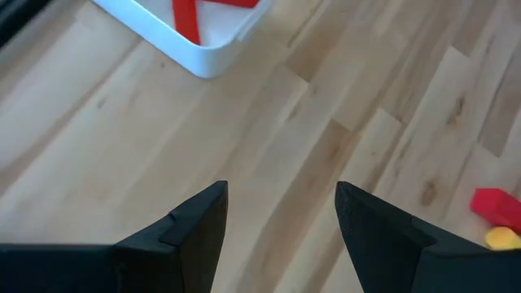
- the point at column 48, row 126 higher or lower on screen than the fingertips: Higher.
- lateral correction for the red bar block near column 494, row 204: Right.
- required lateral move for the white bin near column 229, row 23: Left.
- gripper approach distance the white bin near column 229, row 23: 0.238 m.
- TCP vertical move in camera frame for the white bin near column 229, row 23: Up.
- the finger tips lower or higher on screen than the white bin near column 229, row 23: Lower.
